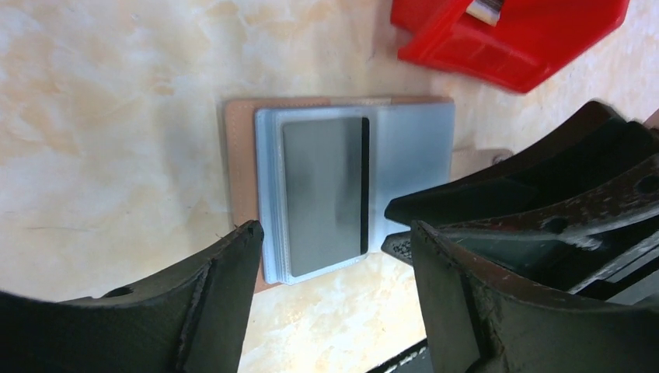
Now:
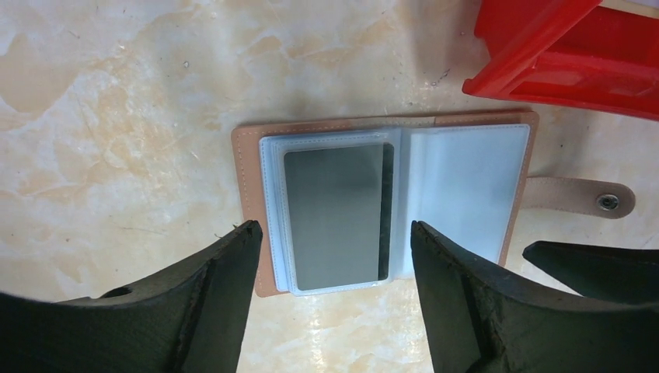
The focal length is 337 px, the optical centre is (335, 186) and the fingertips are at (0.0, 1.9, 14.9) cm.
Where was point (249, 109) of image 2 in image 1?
[206, 74]
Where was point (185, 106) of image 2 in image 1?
[131, 65]
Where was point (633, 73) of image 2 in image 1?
[500, 47]
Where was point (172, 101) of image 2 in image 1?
[115, 58]
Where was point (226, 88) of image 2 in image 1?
[181, 48]
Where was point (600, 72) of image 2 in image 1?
[483, 45]
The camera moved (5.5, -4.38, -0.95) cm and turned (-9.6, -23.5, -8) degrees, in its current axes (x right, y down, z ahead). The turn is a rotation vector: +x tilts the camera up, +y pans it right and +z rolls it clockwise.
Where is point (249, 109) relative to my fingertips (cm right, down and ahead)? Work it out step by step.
In image 1: (206, 74)
Lens distortion: small
Corrected for the turn = (206, 74) rotated by (9.6, 23.5, 8) degrees = (367, 8)
Shift in x = 367 - 249 = 118 px
Pixels from centre = 367 - 335 = 32 px
Depth = (focal length · move right - pixels from centre · move ahead) / shift = (337 · 5.5 - 32 · (-0.95)) / 118 = (1853.5 - (-30.4)) / 118 = 1883.9 / 118 = 16.0 cm
Right of the camera = (x - centre x) · depth / focal length = (249 - 335) · 16.0 / 337 = -4.1 cm
Down from the camera = (y - centre y) · depth / focal length = (109 - 186) · 16.0 / 337 = -3.7 cm
Offset = (right, down, depth) - fingertips = (-4.1, -3.7, 16.0) - (0.0, 1.9, 14.9) = (-4.1, -5.6, 1.1) cm
Between the fingers? no
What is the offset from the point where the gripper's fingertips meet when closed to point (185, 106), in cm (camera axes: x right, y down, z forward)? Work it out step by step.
In image 1: (131, 65)
Lens distortion: small
Corrected for the turn = (131, 65) rotated by (9.6, 23.5, 8) degrees = (301, 1)
Shift in x = 301 - 185 = 116 px
Pixels from centre = 301 - 335 = -34 px
Depth = (focal length · move right - pixels from centre · move ahead) / shift = (337 · 5.5 - (-34) · (-0.95)) / 116 = (1853.5 - 32.3) / 116 = 1821.2 / 116 = 15.7 cm
Right of the camera = (x - centre x) · depth / focal length = (185 - 335) · 15.7 / 337 = -7.0 cm
Down from the camera = (y - centre y) · depth / focal length = (106 - 186) · 15.7 / 337 = -3.7 cm
Offset = (right, down, depth) - fingertips = (-7.0, -3.7, 15.7) - (0.0, 1.9, 14.9) = (-7.0, -5.6, 0.8) cm
Between the fingers? no
